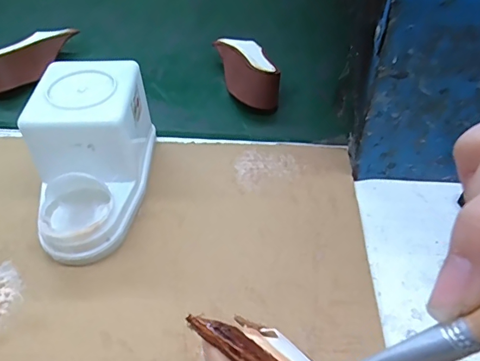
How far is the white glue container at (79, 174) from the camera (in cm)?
42.5
